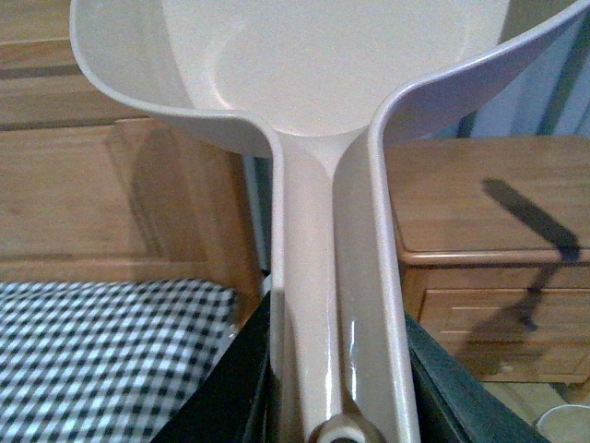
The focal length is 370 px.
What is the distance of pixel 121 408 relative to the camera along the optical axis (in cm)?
39.9

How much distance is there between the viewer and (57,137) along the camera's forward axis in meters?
0.47

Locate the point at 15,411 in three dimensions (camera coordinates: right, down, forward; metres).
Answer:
(-0.310, 0.205, 0.405)

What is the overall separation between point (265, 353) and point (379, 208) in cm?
4.1

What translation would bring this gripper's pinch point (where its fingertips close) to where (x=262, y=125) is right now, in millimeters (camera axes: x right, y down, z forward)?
(-18, -50, 4)

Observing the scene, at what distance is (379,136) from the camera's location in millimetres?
92

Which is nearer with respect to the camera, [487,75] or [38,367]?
[487,75]

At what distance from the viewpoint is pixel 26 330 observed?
503 millimetres

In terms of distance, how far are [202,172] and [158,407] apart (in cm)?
28.2

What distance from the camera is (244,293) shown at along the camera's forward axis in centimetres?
58.6

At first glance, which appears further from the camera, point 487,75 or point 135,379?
point 135,379

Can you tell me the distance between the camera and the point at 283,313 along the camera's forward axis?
0.08 metres

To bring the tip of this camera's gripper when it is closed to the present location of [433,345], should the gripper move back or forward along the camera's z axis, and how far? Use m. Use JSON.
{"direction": "back", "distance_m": 0.024}

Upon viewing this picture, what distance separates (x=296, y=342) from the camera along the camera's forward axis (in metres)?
0.08

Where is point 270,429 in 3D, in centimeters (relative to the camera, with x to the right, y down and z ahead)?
(-0.5, 3.9, 7.1)

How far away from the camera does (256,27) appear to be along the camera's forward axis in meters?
0.21

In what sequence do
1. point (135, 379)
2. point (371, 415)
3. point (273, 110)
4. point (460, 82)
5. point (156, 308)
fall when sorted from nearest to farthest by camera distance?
point (371, 415), point (460, 82), point (273, 110), point (135, 379), point (156, 308)

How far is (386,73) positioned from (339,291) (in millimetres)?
130

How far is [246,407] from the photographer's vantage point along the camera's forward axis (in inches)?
2.52

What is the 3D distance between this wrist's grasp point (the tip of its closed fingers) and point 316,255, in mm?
14

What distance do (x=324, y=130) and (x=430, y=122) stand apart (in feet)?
0.24

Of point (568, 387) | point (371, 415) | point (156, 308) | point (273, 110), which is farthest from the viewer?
point (568, 387)

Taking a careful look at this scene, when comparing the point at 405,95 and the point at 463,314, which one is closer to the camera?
the point at 405,95

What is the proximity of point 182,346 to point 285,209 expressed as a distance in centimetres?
42.1

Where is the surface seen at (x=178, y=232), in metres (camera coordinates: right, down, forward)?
(-0.169, 0.008, 0.533)

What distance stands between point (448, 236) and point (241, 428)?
59.2 cm

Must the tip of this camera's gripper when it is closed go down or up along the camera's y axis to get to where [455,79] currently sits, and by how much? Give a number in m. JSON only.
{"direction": "up", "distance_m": 0.060}
